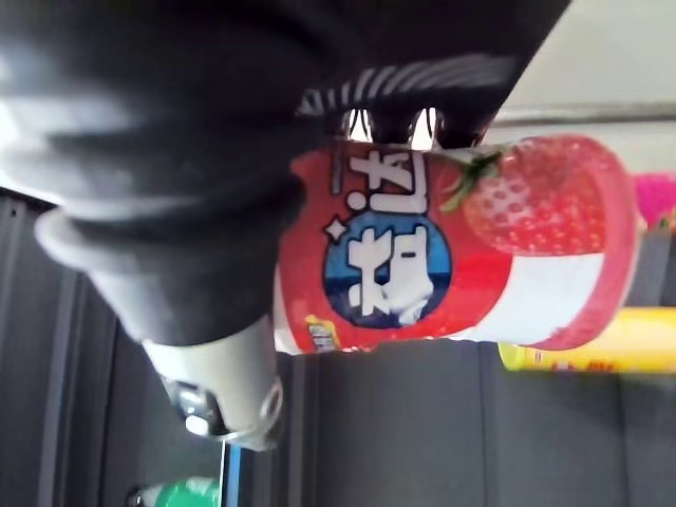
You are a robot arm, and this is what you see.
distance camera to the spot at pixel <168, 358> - 6.6 cm.
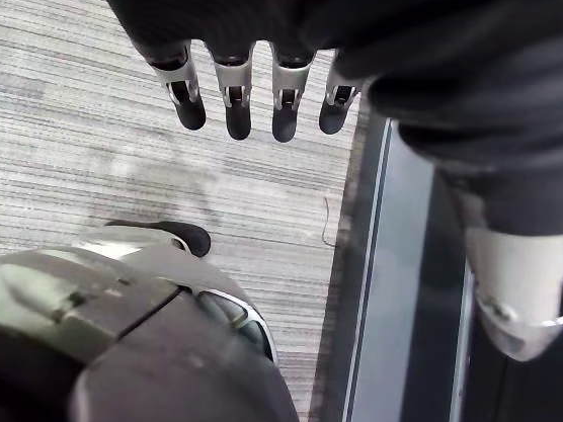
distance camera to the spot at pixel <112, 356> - 10.3 cm.
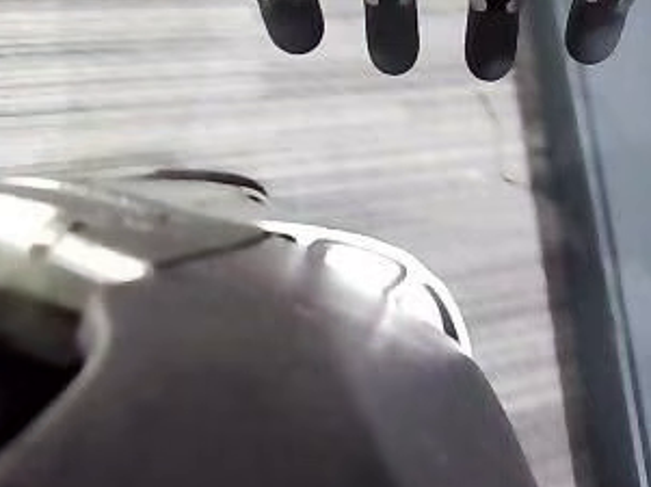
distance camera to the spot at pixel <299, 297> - 17.3 cm.
